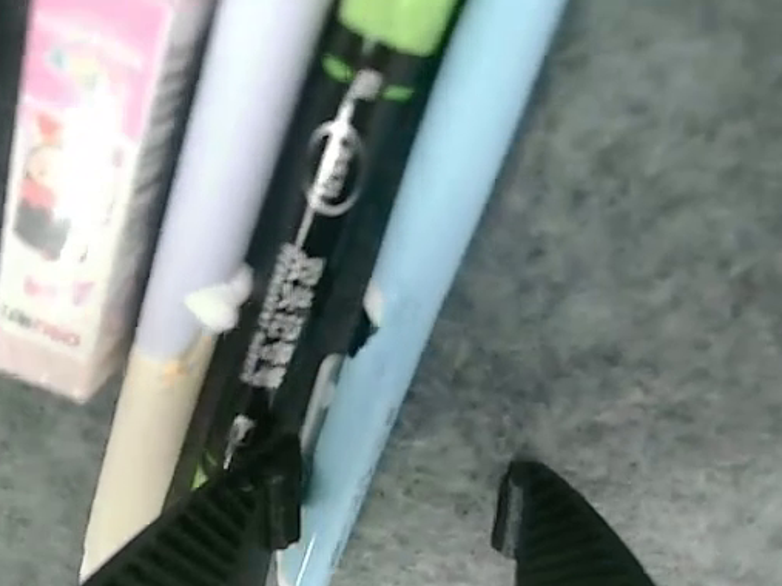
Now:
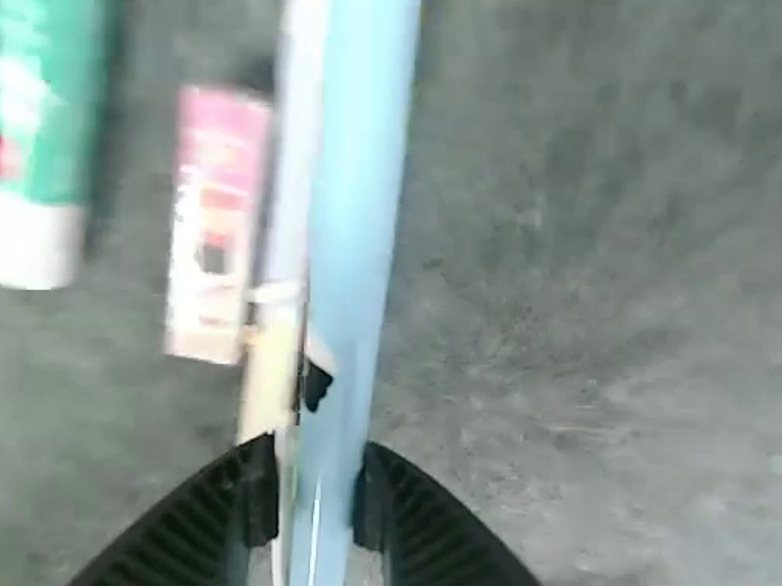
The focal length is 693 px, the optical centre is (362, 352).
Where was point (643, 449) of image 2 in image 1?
hidden
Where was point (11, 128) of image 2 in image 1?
out of view
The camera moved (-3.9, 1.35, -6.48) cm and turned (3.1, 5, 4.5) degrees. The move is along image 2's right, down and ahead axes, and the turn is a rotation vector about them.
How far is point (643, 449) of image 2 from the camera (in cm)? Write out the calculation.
In image 1: hidden, so can't triangulate
Depth ≈ 18.7 cm
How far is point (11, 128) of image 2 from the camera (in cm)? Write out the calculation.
In image 1: out of view, so can't triangulate
Depth ≈ 13.5 cm
